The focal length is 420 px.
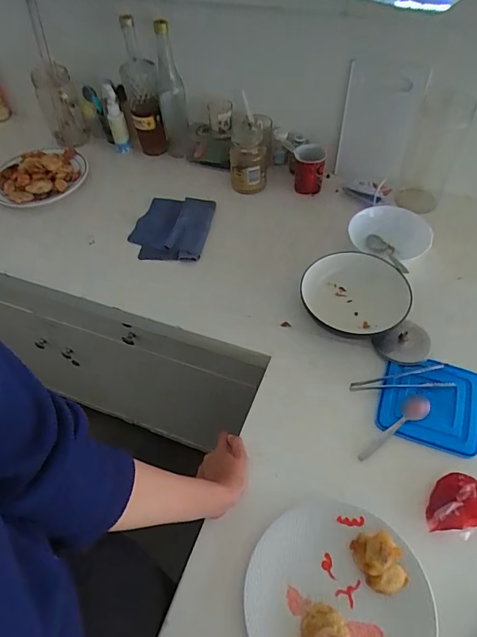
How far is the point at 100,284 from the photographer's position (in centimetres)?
79.2

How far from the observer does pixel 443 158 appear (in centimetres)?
84.5

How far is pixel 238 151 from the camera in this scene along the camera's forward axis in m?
0.854

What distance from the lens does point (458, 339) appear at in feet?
2.214

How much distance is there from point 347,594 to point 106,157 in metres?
0.995

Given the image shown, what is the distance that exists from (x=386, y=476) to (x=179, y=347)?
46.5cm

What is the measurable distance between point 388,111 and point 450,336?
1.737ft

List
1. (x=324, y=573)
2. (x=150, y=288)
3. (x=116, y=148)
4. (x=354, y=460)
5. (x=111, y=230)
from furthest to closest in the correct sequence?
(x=116, y=148) → (x=111, y=230) → (x=150, y=288) → (x=354, y=460) → (x=324, y=573)

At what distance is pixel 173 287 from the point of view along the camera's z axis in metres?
0.781

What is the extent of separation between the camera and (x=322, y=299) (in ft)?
2.434

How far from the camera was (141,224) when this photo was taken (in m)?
0.853

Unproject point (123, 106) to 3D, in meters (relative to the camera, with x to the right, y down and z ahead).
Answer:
(-0.251, -0.462, 0.920)

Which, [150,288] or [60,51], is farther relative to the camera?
[60,51]

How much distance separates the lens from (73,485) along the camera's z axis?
0.328 meters

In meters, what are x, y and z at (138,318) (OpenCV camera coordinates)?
(-0.176, -0.001, 0.743)

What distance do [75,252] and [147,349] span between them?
240 millimetres

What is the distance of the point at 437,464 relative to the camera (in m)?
0.558

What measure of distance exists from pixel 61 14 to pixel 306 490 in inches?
39.48

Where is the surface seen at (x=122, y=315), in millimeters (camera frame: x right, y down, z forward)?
(-210, -6, 760)

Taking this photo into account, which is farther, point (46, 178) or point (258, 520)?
point (46, 178)

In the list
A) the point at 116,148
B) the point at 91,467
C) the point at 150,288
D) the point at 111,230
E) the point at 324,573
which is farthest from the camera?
the point at 116,148

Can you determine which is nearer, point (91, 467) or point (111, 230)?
point (91, 467)

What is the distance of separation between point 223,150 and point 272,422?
591mm
